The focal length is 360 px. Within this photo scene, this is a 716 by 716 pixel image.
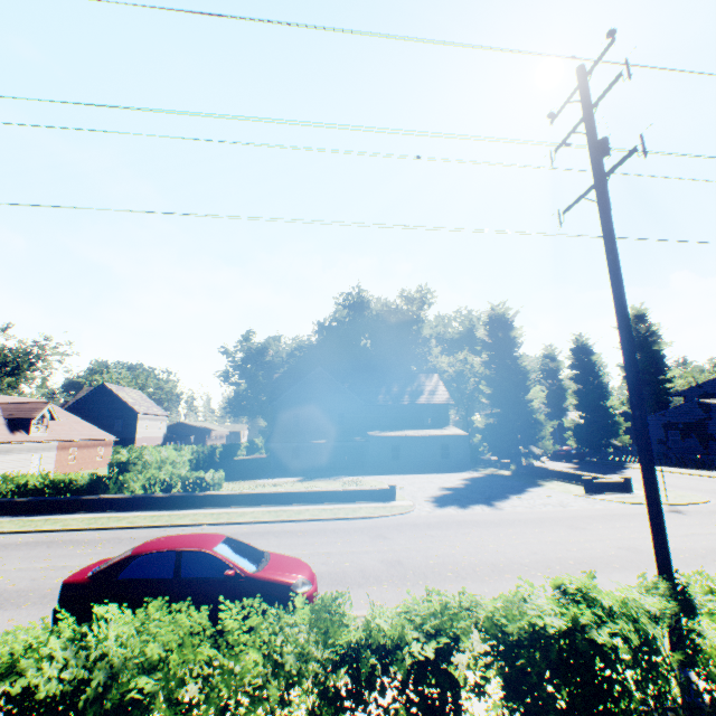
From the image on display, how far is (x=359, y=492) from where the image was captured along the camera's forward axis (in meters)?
19.9

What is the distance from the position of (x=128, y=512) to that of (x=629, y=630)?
20.4m

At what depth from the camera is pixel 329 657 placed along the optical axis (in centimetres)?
389

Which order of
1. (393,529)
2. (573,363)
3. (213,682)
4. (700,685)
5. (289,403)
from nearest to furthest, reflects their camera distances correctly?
(213,682)
(700,685)
(393,529)
(289,403)
(573,363)

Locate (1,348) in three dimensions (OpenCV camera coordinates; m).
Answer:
(-50.05, -1.34, 50.28)

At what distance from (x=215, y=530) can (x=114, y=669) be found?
12248mm

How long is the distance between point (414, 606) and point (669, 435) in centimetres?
4807

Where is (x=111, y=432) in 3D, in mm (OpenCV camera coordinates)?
(-35250, 10631, 51156)

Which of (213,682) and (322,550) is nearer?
(213,682)

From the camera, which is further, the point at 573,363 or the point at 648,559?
the point at 573,363

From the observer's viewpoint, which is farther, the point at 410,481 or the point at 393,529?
the point at 410,481

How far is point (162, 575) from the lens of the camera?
700cm

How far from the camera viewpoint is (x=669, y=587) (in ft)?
16.5

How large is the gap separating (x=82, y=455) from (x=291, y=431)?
76.3ft

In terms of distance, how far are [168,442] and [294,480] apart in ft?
161

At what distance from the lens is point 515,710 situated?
3.88 meters

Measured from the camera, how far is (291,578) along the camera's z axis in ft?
24.0

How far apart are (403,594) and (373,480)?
20505mm

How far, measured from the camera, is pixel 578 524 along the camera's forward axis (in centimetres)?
1485

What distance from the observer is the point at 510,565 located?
1049 cm

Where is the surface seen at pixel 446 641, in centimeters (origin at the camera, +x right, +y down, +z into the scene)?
(101, 323, 407)

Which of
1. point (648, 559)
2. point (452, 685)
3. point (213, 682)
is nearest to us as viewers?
point (213, 682)

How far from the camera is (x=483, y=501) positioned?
19.5m
